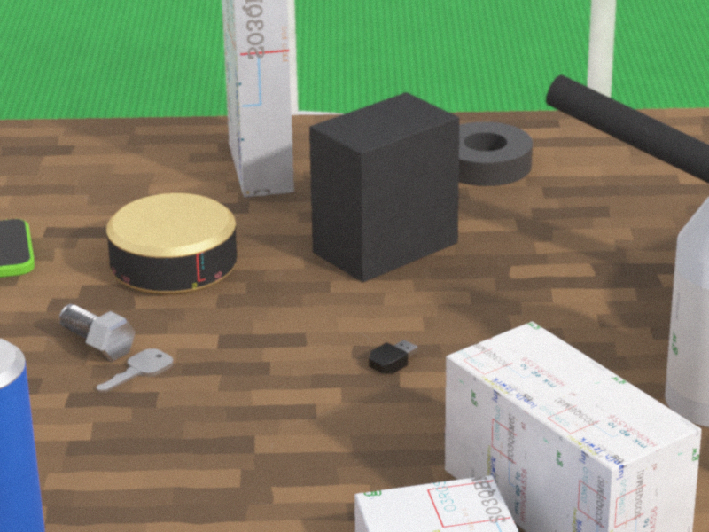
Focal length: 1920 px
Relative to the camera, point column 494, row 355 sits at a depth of 1.04 metres.
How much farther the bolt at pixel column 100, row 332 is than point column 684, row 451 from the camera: 0.20 metres.
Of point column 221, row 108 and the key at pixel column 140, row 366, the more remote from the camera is point column 221, row 108.
